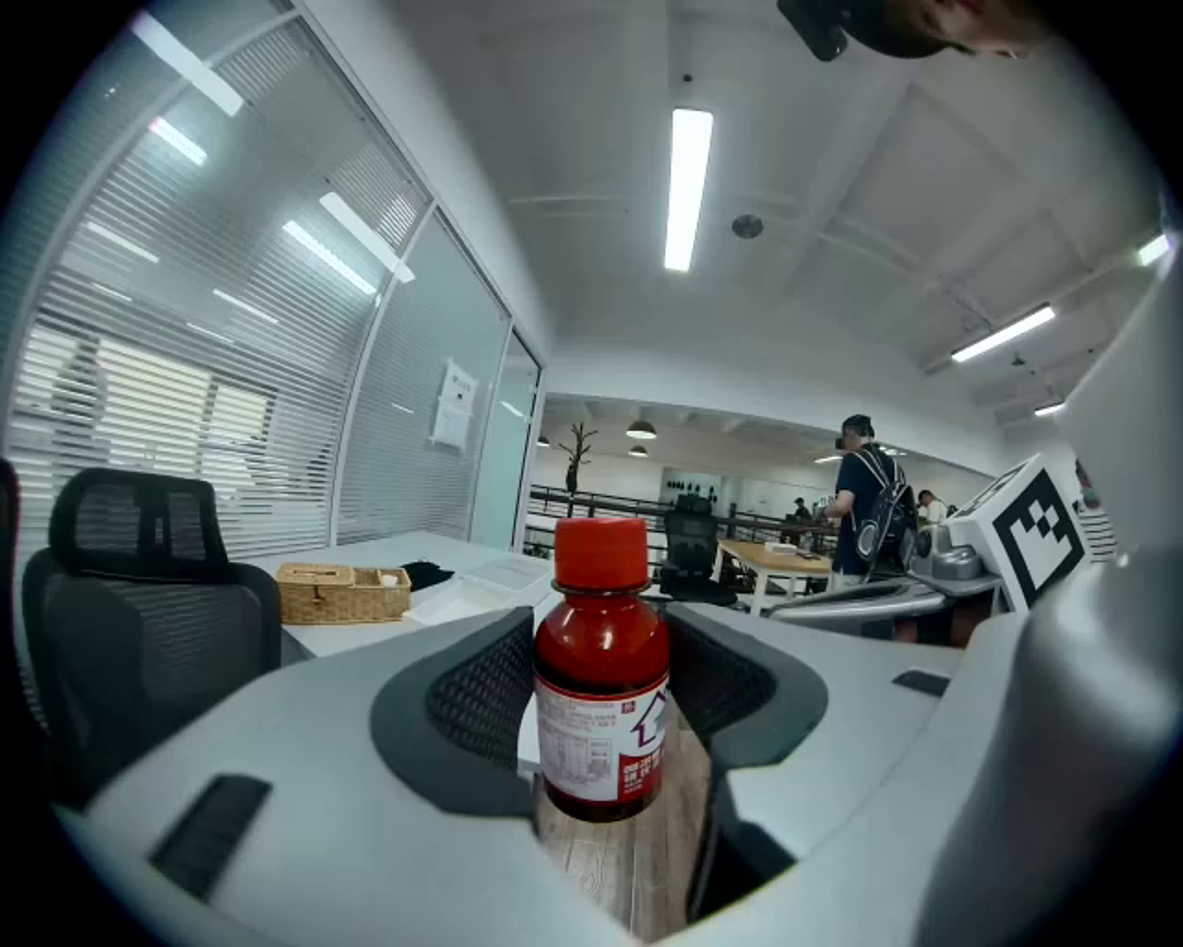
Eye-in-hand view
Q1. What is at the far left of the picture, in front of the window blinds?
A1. It is a black mesh office chair with a headrest.

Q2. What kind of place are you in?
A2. You are in a bright, open office with desks and glass partitions.

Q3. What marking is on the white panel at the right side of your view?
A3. A black-and-white square fiducial-style pattern

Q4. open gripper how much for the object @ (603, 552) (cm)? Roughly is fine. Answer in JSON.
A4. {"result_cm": 3}

